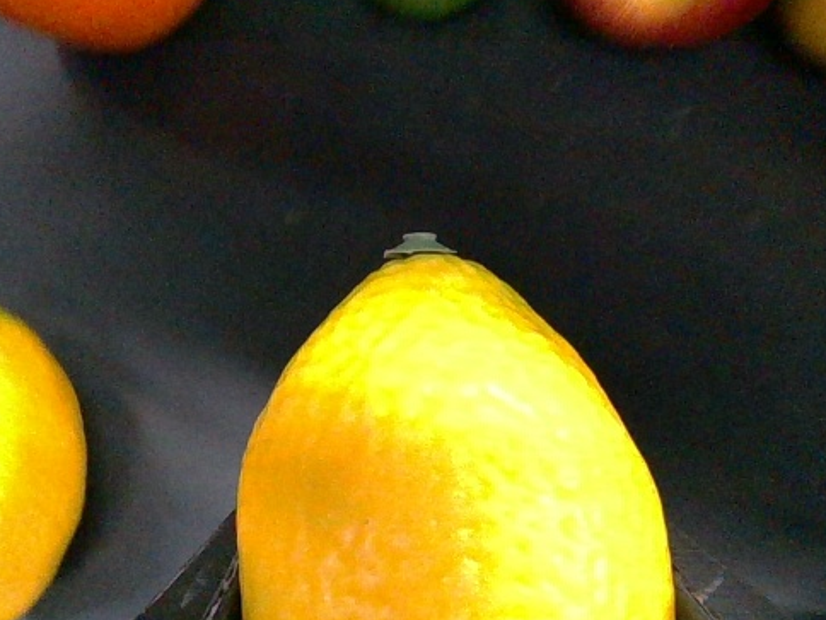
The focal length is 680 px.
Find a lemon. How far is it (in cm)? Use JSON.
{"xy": [459, 533], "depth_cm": 6.6}
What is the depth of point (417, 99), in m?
0.255
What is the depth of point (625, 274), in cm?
24.6
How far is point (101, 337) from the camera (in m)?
0.234
